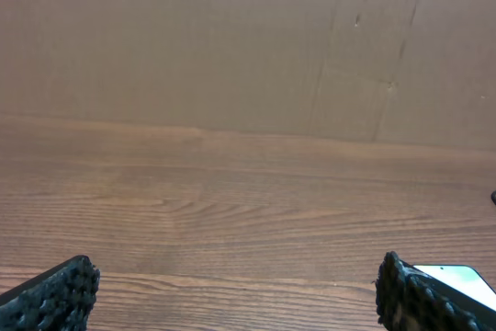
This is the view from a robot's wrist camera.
Are the gripper fingertips closer than 50 cm to the phone?
a. Yes
b. No
Answer: a. Yes
